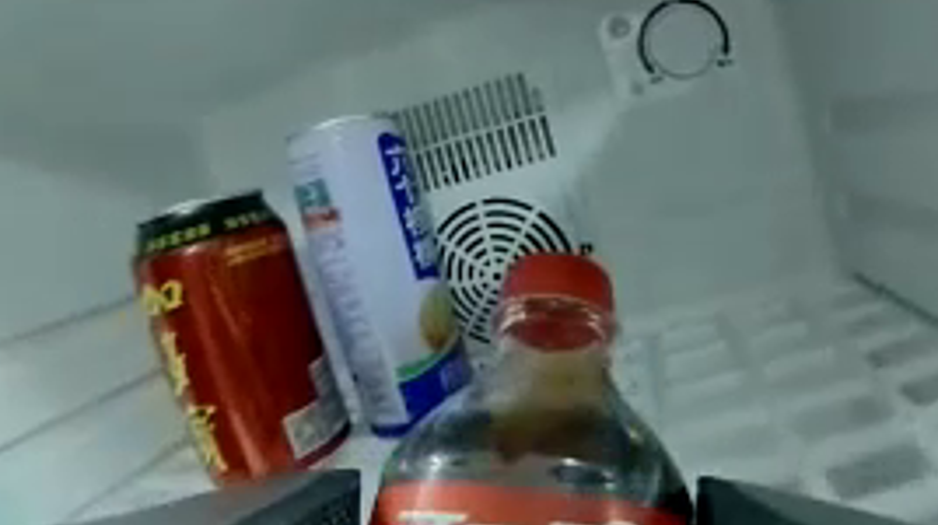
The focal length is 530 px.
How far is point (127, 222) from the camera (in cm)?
24.3
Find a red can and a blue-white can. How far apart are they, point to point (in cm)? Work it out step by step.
Red can: at (236, 344), depth ≈ 17.3 cm
Blue-white can: at (362, 271), depth ≈ 20.1 cm
Offset across the image ≈ 4.7 cm
Depth offset = 20.1 - 17.3 = 2.8 cm
Distance = √(offset across the image² + depth offset²) = √(4.7² + 2.8²) = 5.5 cm
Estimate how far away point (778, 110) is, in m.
0.25
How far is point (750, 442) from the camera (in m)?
0.14
